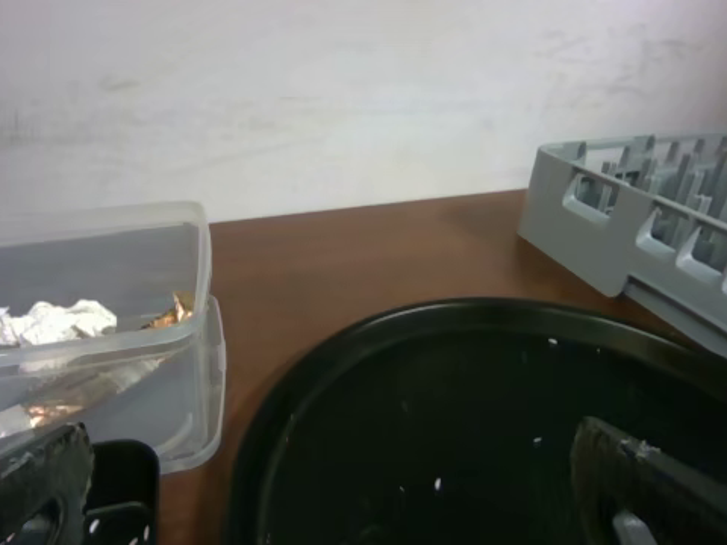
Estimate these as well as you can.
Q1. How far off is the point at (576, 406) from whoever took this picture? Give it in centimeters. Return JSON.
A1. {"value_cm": 34.3}

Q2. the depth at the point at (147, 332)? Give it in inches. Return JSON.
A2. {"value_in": 9.2}

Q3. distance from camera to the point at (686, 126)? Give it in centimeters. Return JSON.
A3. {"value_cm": 77.3}

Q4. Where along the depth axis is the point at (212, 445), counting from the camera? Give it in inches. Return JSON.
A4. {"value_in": 11.7}

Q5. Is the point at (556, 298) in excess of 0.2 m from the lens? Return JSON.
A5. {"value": true}

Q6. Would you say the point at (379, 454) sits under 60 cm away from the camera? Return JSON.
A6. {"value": true}

